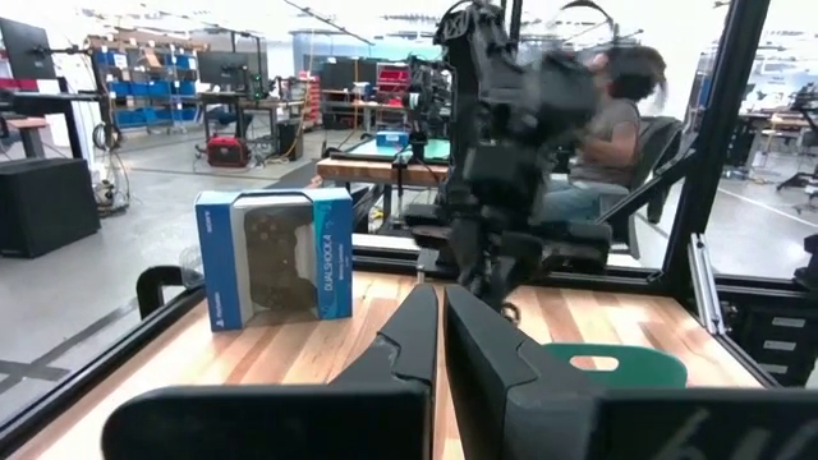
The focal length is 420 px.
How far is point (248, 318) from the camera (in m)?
0.53
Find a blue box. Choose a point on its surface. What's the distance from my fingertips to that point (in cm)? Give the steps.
Where the fingertips would meet: pixel (450, 305), depth: about 11.0 cm
Blue box: pixel (274, 231), depth: about 51.0 cm
Ahead = object depth - fingertip depth = 51.0 - 11.0 = 40.0 cm
Right of the fingertips: about -18.0 cm
Down from the fingertips: about -2.0 cm
Distance = sqrt(ahead^2 + right^2 + down^2) = sqrt(40.0^2 + (-18.0)^2 + (-2.0)^2) = 43.9 cm
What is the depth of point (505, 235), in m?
0.37
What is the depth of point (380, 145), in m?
2.01
